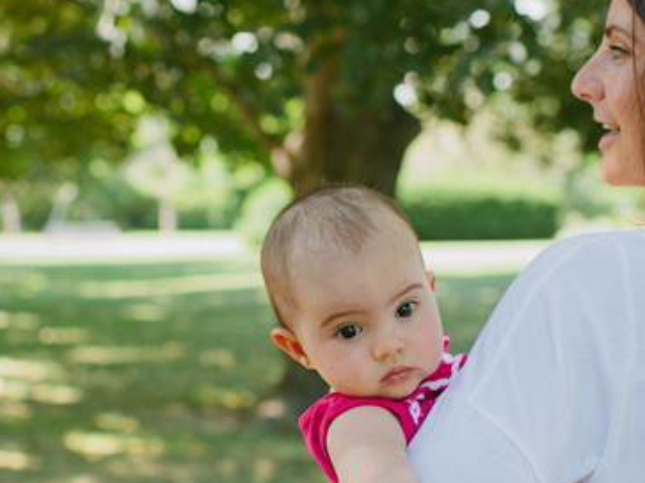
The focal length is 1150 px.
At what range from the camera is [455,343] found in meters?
13.6

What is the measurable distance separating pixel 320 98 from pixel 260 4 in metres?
2.29

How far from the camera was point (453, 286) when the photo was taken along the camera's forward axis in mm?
22756

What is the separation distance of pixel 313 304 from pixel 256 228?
136 ft

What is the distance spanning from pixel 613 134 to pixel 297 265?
45cm

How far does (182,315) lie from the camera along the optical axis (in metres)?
20.0

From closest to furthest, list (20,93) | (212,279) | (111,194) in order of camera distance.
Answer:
(20,93), (212,279), (111,194)

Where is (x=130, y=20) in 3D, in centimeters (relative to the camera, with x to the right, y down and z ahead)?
(-152, -175, 904)

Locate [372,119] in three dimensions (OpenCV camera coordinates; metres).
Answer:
(0.40, -1.01, 9.66)

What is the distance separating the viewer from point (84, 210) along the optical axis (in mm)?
66094

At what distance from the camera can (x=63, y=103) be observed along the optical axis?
60.4 feet

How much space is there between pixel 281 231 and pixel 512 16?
15.6 ft

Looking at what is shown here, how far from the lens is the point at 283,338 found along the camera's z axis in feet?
5.59

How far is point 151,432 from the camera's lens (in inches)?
384

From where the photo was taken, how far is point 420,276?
161cm

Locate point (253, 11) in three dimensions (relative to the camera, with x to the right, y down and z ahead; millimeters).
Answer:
(-478, -1569, 7858)

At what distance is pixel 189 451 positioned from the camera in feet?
29.5

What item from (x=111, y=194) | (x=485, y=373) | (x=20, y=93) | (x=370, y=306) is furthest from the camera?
(x=111, y=194)

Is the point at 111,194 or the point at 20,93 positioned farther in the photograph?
the point at 111,194

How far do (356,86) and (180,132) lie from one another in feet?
18.4

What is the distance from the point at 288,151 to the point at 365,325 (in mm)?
8717

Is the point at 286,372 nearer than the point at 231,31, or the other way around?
the point at 231,31

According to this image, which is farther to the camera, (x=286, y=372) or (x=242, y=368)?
(x=242, y=368)
